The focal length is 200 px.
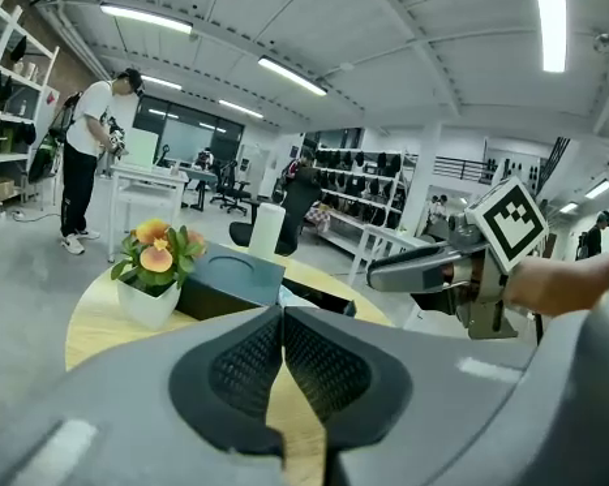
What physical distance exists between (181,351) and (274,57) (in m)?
3.585

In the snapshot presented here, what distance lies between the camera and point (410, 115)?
2.949 meters

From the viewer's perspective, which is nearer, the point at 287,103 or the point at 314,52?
the point at 314,52

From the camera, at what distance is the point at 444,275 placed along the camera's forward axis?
0.185 metres

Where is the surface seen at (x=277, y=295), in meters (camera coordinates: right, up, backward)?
(-0.041, -0.081, -0.299)

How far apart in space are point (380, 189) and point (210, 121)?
4.178 m

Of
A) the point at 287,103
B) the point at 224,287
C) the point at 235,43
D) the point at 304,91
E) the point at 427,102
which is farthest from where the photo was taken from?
the point at 287,103

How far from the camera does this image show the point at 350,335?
8.0 cm

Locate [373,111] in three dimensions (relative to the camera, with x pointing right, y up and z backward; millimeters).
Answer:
(1484, 2608, -3399)

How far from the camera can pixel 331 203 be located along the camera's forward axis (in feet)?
12.365

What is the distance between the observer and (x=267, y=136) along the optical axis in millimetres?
4263

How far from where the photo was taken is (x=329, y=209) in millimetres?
3618

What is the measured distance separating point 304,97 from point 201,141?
2.686 meters

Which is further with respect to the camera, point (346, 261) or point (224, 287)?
point (346, 261)

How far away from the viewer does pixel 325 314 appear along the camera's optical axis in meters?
0.105

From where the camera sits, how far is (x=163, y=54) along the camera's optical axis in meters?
2.116

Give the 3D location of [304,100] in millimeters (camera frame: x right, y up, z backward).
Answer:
(74, 3076, -3622)

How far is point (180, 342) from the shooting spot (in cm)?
6.7

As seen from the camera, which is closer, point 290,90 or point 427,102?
point 427,102

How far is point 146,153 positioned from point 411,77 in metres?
3.441

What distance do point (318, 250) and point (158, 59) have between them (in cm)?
511.3

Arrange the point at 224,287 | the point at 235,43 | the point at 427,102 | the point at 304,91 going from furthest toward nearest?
the point at 304,91
the point at 427,102
the point at 235,43
the point at 224,287

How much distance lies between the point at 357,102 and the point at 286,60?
163.0 centimetres
